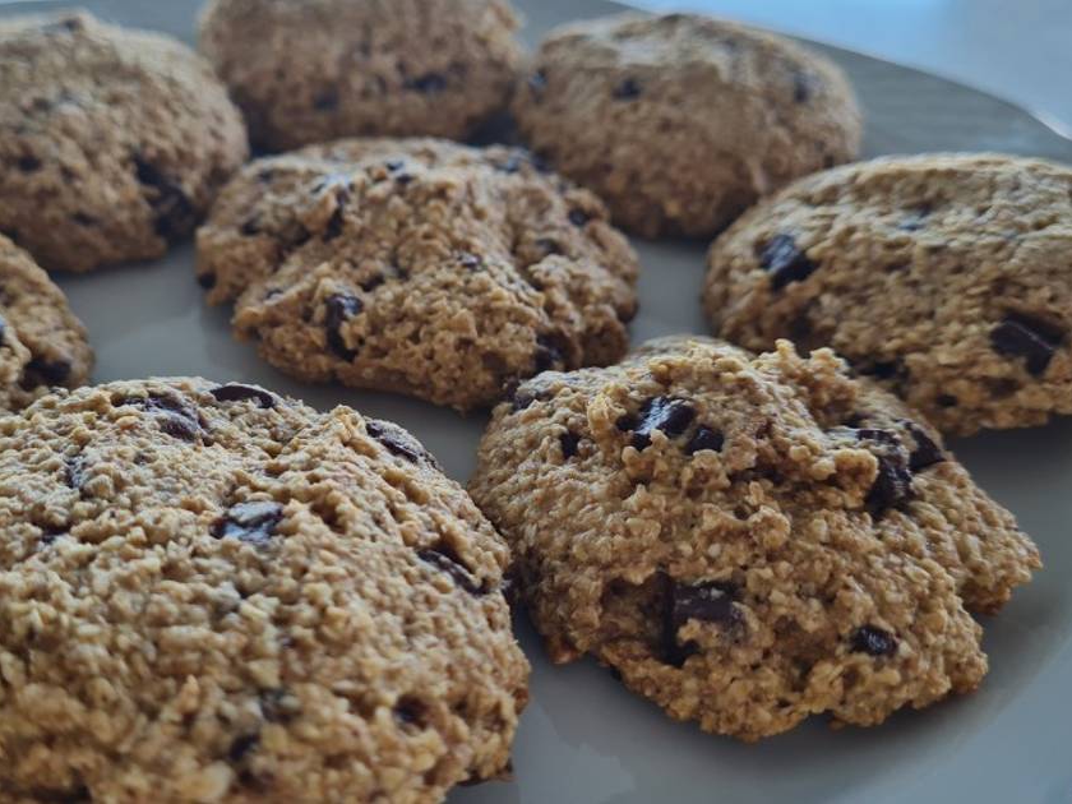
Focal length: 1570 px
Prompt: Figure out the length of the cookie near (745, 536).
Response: Physically, the cookie near (745, 536) is about 6.7 centimeters in length.

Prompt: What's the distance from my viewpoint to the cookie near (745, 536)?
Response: Measured from the camera, the cookie near (745, 536) is 19.0 centimeters away.

